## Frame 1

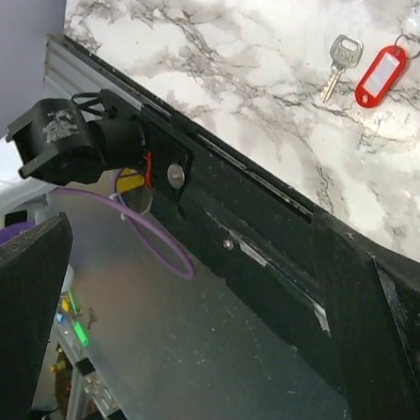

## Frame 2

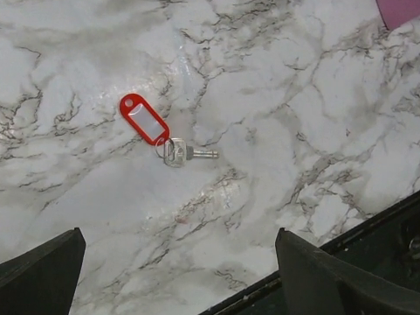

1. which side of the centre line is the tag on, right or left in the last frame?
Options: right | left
left
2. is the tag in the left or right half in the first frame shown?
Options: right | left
right
